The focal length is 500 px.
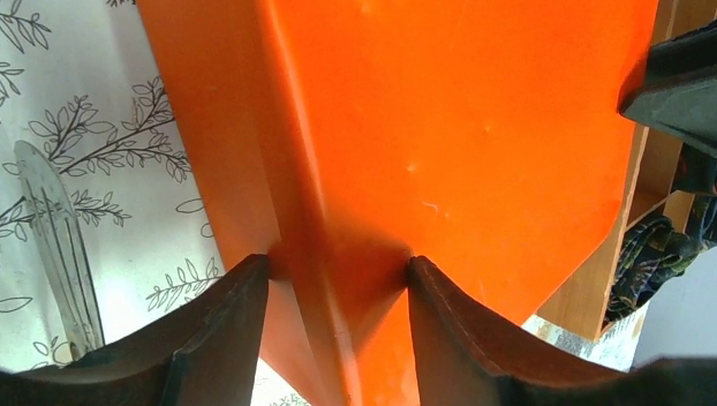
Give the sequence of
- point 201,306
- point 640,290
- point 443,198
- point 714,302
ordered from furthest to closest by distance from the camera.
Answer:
point 714,302
point 640,290
point 443,198
point 201,306

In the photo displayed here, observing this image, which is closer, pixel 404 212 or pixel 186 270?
pixel 404 212

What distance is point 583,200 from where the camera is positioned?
0.722 feet

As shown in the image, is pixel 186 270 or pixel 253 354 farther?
pixel 186 270

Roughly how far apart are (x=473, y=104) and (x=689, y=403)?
0.117 m

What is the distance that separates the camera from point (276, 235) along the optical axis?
0.420 feet

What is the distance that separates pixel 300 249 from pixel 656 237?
319 millimetres

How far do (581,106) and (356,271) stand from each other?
118mm

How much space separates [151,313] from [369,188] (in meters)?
0.088

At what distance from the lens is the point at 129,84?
5.28 inches

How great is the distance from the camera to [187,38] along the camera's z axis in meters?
0.117

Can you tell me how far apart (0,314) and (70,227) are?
28 mm

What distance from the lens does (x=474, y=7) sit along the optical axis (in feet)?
0.428

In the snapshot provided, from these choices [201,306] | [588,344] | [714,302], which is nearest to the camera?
[201,306]

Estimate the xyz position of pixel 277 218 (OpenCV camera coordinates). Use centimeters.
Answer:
(-2.0, 0.4, 12.4)

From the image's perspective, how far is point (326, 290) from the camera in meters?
0.127

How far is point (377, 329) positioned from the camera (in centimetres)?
14.4

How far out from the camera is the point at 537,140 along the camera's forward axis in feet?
0.573

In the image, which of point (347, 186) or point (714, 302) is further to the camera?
point (714, 302)

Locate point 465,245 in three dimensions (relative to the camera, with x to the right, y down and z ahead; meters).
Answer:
(0.035, 0.014, 0.163)

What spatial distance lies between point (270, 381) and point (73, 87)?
0.139m

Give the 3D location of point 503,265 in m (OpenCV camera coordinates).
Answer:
(0.054, 0.023, 0.186)

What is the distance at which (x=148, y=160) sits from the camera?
144 mm
